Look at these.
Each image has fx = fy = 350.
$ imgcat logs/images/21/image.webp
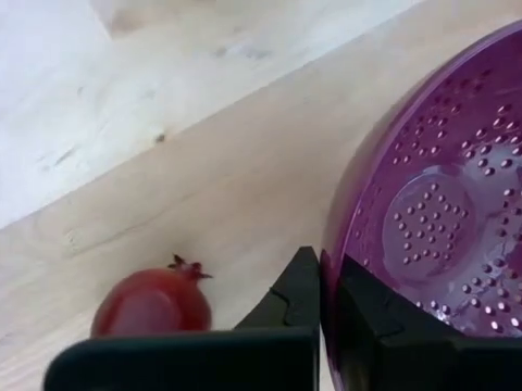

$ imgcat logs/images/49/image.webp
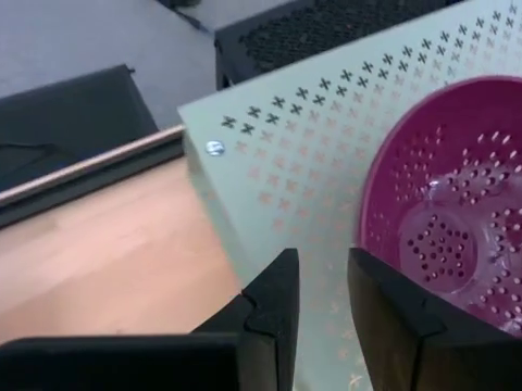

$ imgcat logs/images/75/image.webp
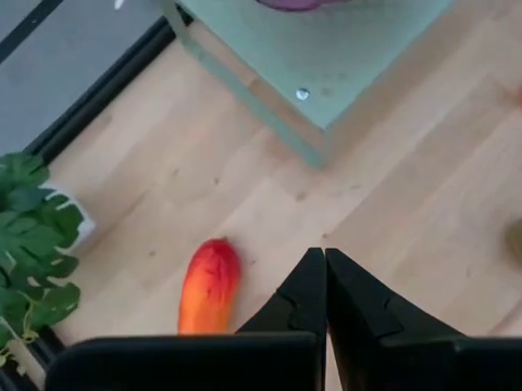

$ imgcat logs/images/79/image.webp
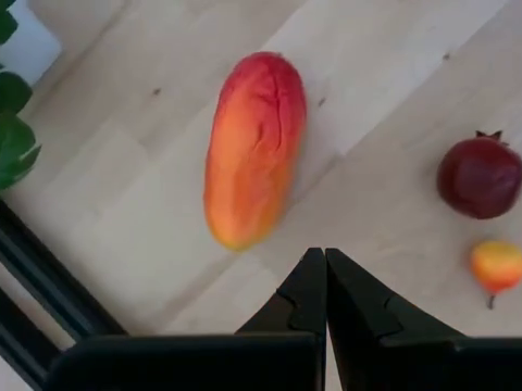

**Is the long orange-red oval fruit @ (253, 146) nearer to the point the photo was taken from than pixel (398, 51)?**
yes

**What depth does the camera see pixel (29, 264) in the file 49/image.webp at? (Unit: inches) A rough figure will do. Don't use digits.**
twelve inches

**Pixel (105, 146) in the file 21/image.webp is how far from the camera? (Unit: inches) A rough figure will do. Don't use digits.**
six inches

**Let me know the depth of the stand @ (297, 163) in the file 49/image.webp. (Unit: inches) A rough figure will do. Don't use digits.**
eight inches

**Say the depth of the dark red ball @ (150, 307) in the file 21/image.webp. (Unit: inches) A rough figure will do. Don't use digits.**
five inches

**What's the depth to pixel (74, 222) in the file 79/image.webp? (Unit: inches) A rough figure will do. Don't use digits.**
eleven inches

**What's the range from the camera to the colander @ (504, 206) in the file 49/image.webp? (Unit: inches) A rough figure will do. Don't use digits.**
eight inches

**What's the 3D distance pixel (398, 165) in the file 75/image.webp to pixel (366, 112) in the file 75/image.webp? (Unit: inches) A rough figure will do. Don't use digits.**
three inches

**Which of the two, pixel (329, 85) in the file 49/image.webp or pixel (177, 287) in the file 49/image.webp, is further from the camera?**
pixel (177, 287) in the file 49/image.webp

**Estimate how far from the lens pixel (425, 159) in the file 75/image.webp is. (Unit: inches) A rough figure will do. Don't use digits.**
fifteen inches

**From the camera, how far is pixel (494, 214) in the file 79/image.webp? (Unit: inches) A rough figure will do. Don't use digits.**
seven inches

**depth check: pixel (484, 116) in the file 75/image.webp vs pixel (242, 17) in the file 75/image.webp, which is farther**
pixel (484, 116) in the file 75/image.webp

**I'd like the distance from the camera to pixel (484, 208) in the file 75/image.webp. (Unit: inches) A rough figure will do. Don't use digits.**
fourteen inches

